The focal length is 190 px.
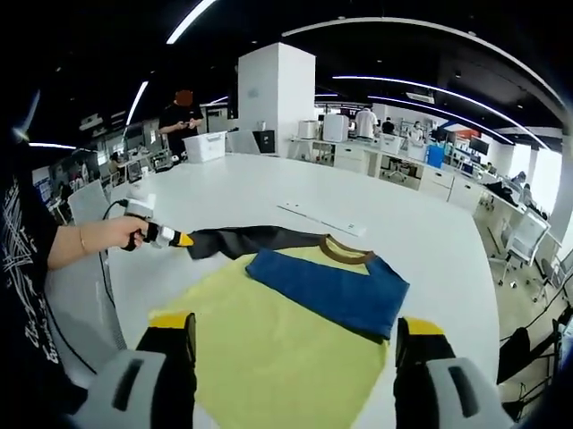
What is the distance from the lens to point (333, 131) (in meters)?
2.181

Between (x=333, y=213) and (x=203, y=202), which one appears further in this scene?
(x=203, y=202)

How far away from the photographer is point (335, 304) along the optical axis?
29.9 centimetres

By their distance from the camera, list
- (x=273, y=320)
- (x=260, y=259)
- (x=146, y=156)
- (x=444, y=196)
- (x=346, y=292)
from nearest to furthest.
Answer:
(x=273, y=320) < (x=346, y=292) < (x=260, y=259) < (x=444, y=196) < (x=146, y=156)

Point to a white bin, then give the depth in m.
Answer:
(206, 146), 1.255 m

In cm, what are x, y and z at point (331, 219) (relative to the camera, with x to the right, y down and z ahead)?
(11.2, -3.1, 55.6)

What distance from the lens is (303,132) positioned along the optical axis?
2448 mm

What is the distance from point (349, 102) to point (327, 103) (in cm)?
83.1

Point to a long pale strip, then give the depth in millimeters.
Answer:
[322,217], 563 millimeters

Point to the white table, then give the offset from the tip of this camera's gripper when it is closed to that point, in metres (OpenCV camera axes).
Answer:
(421, 241), offset (0.359, -0.020, 0.332)

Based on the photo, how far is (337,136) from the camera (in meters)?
2.193

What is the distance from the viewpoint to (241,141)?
1.885 metres

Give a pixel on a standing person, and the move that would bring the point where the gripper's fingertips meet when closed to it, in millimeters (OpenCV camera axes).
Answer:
[183,112], offset (-1111, -1232, 1238)

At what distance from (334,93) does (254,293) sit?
23.488ft

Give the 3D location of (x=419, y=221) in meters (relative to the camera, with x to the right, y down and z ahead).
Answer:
(0.440, -0.030, 0.558)

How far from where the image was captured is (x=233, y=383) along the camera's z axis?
18.2cm

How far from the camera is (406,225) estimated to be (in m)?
0.531

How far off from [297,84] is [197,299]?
3.271 metres

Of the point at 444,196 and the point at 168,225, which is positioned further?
the point at 444,196

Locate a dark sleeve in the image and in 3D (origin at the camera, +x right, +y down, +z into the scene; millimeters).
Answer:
(246, 240), at (-116, 27, 449)

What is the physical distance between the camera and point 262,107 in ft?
8.110

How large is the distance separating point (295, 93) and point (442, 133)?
4419 mm
